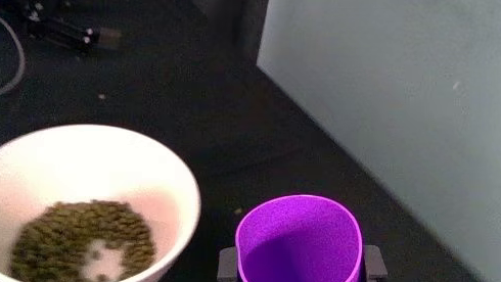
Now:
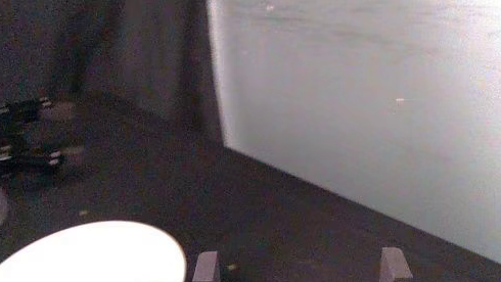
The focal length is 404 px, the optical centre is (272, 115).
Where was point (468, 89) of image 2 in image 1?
out of view
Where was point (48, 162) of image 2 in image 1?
[81, 38]
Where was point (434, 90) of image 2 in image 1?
[496, 88]
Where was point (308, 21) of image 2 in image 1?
out of view
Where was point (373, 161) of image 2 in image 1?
[399, 133]
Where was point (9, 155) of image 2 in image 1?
[42, 17]
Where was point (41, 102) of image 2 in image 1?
out of view
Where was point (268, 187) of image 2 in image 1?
[294, 133]
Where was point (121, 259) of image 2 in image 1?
[130, 173]
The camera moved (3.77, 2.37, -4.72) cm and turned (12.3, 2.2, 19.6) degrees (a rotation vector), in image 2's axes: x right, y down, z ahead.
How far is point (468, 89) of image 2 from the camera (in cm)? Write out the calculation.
In image 1: out of view, so can't triangulate
Estimated depth ≈ 65.8 cm
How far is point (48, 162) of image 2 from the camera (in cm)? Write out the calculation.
In image 1: (81, 38)
Lens distortion: small
Corrected for the turn = (81, 38) rotated by (-12.3, -2.2, -19.6) degrees = (62, 196)
Parallax in y = 196 − 162 = 34 px
Pixels from centre = 196 − 115 = 81 px
Depth = (focal length × move down − pixels from centre × move ahead) ÷ parallax = (404 × 2.37 − 81 × (-4.72)) ÷ 34 = (957.48 − (-382.32)) ÷ 34 = 1339.8 ÷ 34 = 39.4 cm
